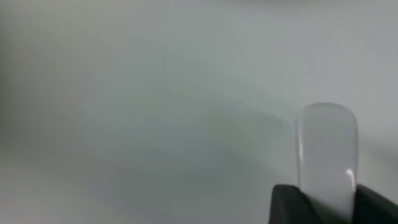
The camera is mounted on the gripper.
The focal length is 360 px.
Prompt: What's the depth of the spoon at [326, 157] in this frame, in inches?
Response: 4

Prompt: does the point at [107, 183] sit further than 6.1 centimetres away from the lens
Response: Yes

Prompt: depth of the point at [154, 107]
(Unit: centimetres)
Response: 15

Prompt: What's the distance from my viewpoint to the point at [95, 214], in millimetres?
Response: 152

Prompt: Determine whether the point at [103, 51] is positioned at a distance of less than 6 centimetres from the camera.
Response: No

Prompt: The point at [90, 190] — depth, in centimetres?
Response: 15

